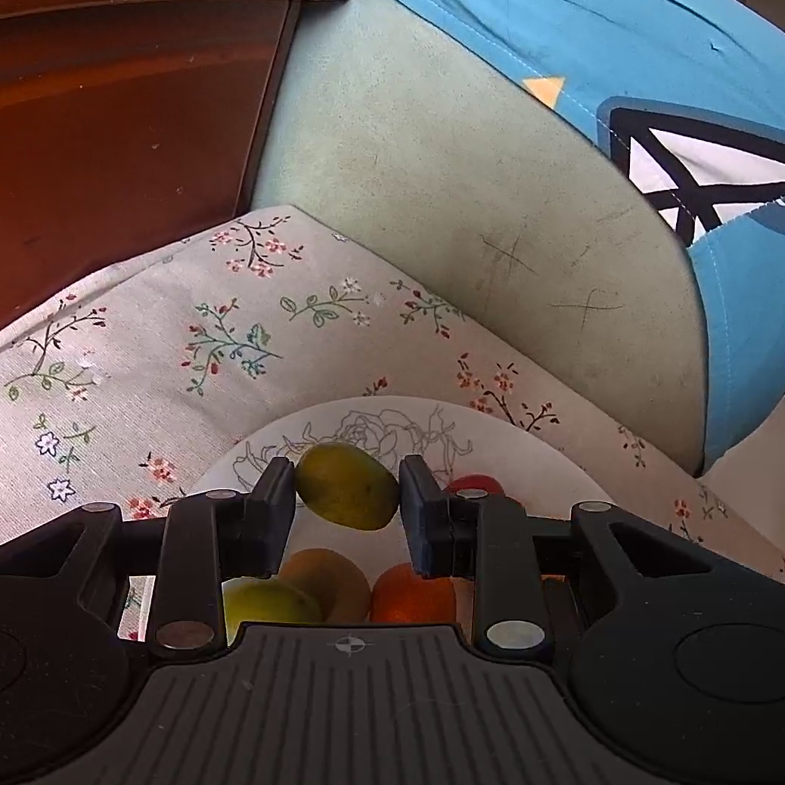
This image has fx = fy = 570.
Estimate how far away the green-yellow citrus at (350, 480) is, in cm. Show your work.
Real size ≈ 2.1 cm
Edges: (328, 521), (366, 453)
Apparent size = sqrt((366 - 328)^2 + (521 - 453)^2) = 78 px
Depth = focal length * real size / apparent size = 570 * 2.1 / 78 = 15.3 cm
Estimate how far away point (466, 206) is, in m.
0.276
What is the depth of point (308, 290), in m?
0.282
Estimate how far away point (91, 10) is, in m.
0.156
